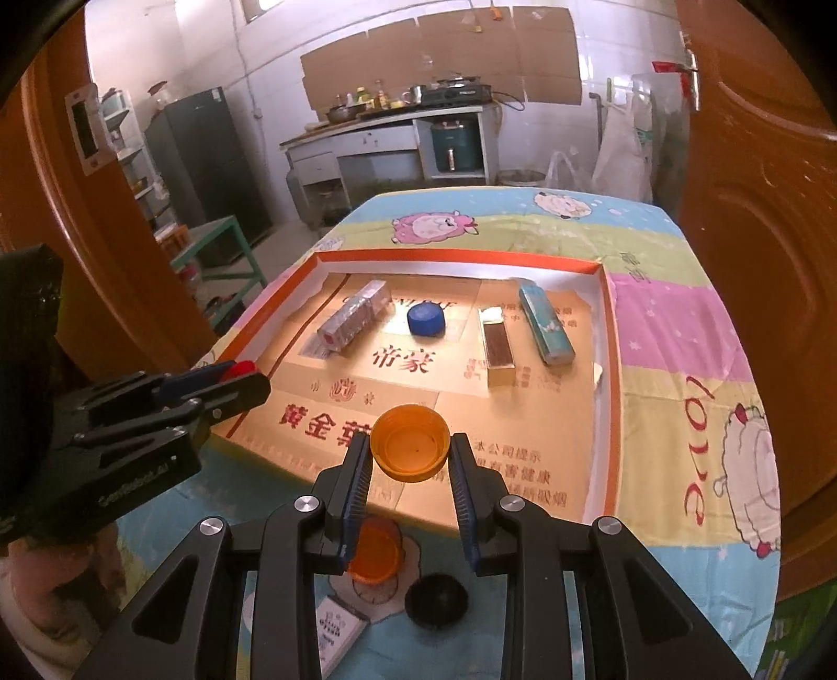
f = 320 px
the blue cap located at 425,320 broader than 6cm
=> no
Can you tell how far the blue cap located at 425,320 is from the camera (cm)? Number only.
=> 24.9
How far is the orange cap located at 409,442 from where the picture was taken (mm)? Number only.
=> 122
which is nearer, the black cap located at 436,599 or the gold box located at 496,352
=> black cap
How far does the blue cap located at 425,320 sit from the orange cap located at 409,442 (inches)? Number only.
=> 5.6
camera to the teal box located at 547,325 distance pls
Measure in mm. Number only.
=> 222
